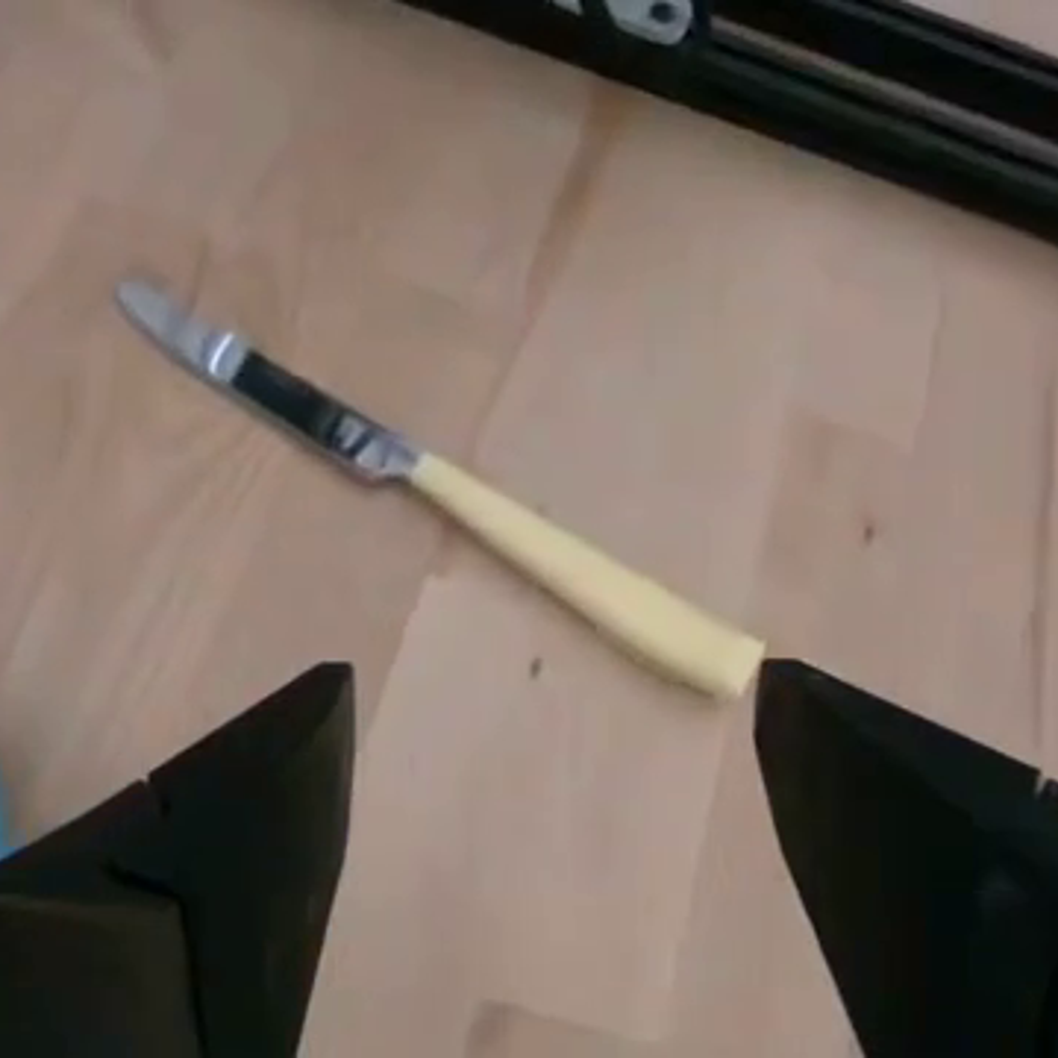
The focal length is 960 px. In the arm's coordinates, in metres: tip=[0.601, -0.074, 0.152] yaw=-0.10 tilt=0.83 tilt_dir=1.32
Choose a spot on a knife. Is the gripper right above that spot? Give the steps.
Knife: at (668, 633)
Spot straight below the gripper: (407, 858)
Error right in the image ≈ 0.070 m
Error up in the image ≈ 0.060 m
Image right, in the arm's axes = (cos(yaw), sin(yaw)) = (cos(-0.10), sin(-0.10)) = (0.995, -0.100)
Image up, in the arm's axes = (-sin(yaw), cos(yaw)) = (0.100, 0.995)
Move = error right × image right + error up × image up = 0.070 × (0.995, -0.100) + 0.060 × (0.100, 0.995) = (0.076, 0.053) m
New position = tip + move = (0.601, -0.074) + (0.076, 0.053) = (0.677, -0.021) m
Length of the move = √(0.076² + 0.053²) = 0.093 m
Lined up (within 0.02 m)? 0.093 ≥ 0.02, so no
